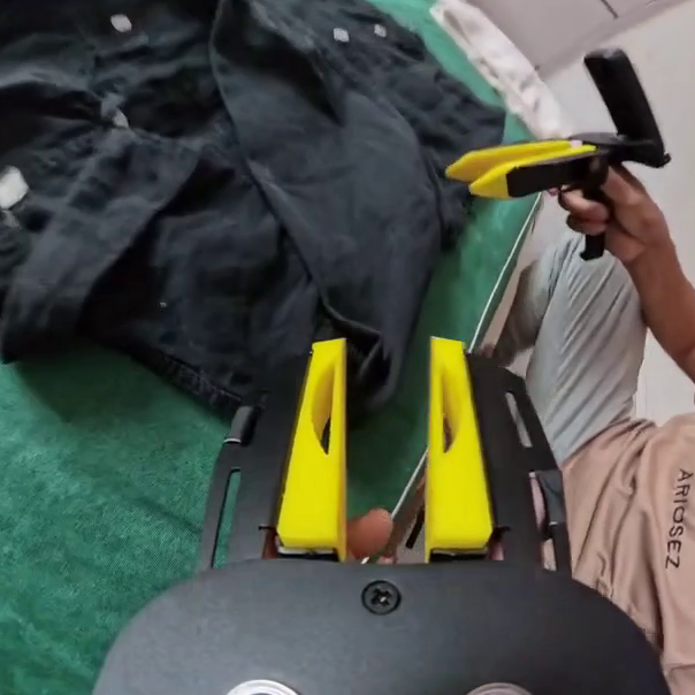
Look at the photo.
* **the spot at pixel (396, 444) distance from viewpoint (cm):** 25
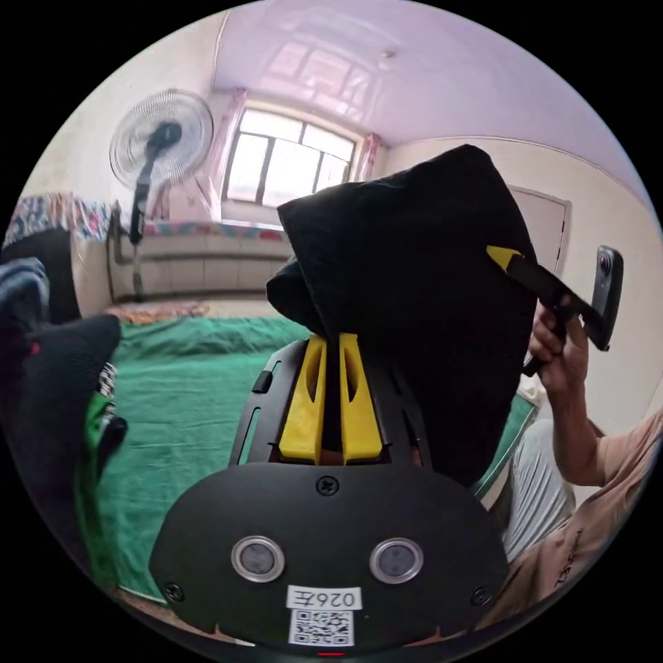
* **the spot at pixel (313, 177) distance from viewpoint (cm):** 276
